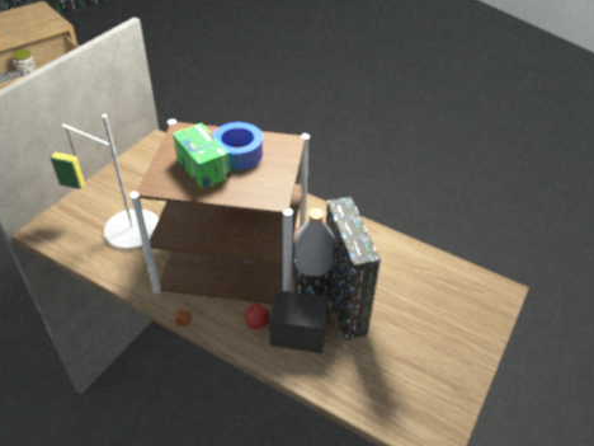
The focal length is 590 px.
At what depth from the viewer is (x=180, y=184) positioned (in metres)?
1.31

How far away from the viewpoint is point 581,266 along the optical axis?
267.5 centimetres

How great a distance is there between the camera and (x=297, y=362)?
4.512 feet

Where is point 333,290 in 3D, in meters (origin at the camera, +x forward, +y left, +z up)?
(1.445, -0.088, -0.163)

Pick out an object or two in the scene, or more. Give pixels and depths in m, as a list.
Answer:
- sponge (67, 170): 1.530 m
- box (202, 155): 1.265 m
- bottle (314, 257): 1.309 m

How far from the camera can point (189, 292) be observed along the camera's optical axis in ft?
4.93

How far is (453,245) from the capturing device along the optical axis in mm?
2754

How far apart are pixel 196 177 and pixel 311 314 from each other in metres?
0.40

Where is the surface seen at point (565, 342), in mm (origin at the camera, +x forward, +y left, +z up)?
(2387, -1099, -490)

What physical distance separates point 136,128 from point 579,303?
1.95 metres

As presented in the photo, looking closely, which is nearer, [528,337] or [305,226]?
[305,226]

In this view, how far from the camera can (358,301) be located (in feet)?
4.32

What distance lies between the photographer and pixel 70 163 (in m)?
1.51

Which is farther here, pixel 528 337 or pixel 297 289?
pixel 528 337

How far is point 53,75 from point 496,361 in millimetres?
1303

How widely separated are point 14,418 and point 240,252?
4.276ft

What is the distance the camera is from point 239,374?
89.87 inches

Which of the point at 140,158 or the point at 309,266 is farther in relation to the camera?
the point at 140,158
